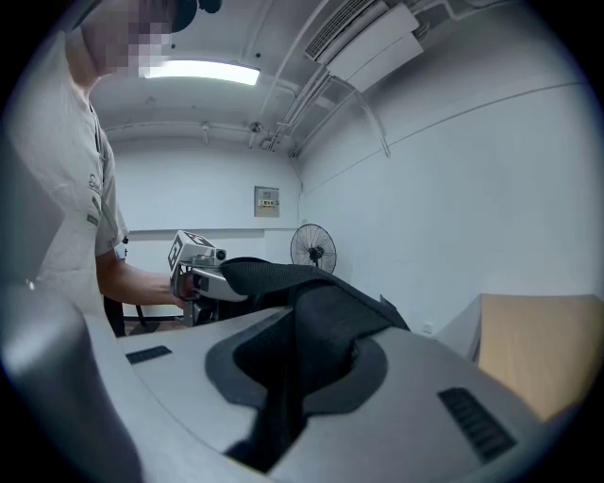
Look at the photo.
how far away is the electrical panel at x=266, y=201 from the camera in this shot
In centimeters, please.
246.5 cm
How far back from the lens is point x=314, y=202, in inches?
94.0 in
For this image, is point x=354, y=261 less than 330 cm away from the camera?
yep
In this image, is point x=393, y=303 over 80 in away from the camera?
nope
